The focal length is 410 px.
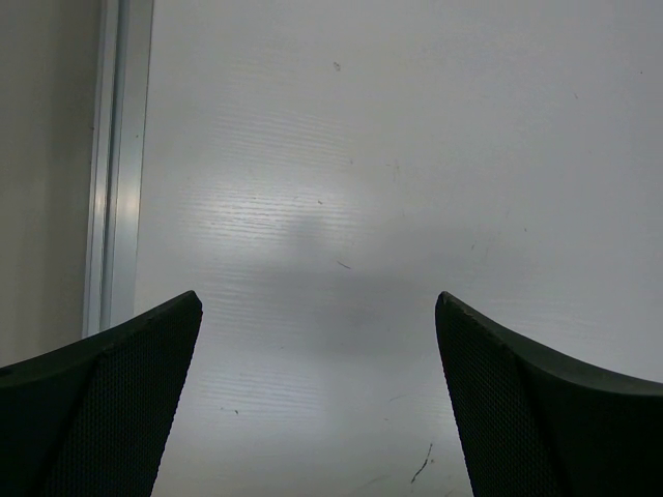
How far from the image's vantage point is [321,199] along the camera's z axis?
0.348m

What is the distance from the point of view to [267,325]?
35.0 centimetres

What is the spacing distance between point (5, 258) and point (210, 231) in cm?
16.8

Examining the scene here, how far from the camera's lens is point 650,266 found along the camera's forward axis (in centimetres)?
37.0

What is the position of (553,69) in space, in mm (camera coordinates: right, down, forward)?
(196, -161, 356)

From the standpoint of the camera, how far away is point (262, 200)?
34.5 cm

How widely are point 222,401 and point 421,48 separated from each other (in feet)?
1.146

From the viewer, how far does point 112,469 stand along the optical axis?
0.090m

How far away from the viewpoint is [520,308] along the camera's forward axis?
0.364m

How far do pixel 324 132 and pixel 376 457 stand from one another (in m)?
0.289

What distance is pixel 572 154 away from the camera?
0.361 meters

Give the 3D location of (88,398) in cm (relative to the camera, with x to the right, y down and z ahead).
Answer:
(-4.9, 2.9, 8.1)

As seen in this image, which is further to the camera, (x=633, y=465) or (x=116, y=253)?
(x=116, y=253)

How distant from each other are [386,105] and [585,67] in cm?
18.3

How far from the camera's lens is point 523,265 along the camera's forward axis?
1.189 ft

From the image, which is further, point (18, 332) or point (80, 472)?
point (18, 332)

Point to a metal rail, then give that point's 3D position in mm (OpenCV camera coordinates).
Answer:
(116, 155), at (-180, -81, 339)
